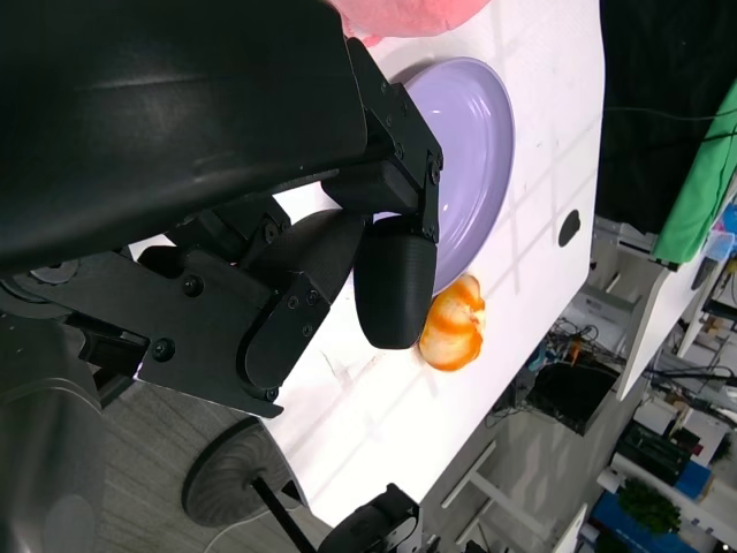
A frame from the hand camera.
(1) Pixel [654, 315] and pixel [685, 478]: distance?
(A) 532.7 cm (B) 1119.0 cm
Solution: (A) 532.7 cm
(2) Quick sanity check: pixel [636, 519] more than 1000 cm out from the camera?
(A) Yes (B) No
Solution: (B) No
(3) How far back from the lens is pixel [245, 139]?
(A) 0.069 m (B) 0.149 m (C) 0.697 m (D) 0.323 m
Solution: (A) 0.069 m
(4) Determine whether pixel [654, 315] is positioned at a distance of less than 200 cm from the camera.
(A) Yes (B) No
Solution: (A) Yes
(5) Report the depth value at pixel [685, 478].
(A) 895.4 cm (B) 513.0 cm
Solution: (B) 513.0 cm
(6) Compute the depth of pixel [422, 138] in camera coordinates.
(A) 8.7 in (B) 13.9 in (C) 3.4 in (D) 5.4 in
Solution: (D) 5.4 in
